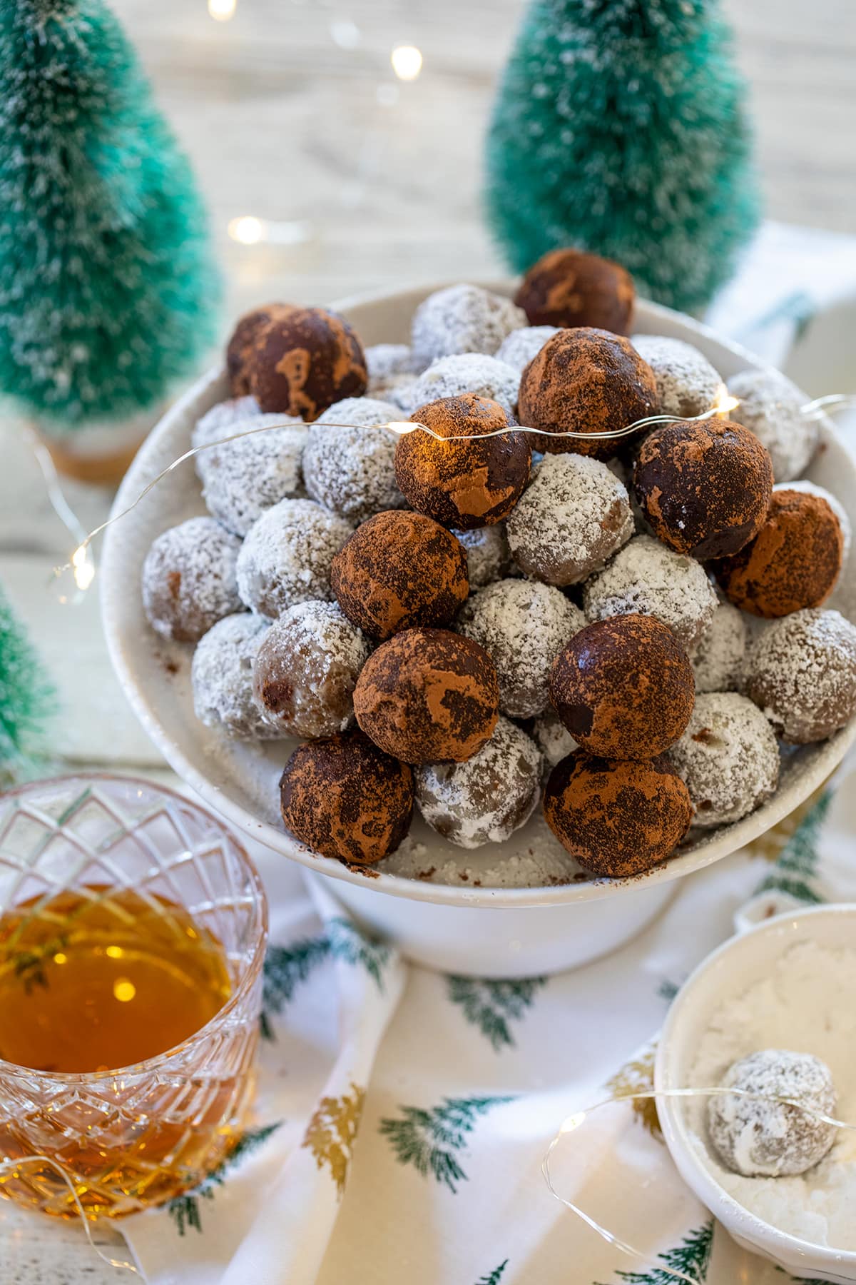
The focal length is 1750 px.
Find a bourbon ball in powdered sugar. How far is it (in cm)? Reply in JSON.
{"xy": [521, 637], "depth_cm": 34.5}
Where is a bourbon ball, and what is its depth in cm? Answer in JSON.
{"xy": [429, 697], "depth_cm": 32.7}
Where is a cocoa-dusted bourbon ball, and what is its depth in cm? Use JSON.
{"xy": [616, 812], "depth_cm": 33.5}
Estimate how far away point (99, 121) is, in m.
0.423
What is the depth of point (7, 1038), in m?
0.382
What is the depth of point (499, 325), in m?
0.393
